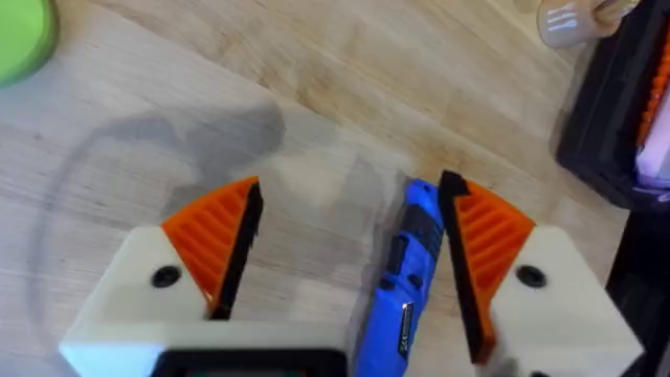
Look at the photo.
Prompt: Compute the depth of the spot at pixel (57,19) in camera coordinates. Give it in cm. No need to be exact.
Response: 24 cm or so.

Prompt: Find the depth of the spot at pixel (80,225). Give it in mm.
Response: Looks like 255 mm.

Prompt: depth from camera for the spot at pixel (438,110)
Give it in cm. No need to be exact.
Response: 38 cm from the camera.

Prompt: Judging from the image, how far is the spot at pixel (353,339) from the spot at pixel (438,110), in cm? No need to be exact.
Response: Best guess: 23 cm.

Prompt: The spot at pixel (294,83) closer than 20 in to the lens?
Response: yes

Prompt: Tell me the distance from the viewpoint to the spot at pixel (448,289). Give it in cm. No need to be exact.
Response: It's roughly 40 cm from the lens.

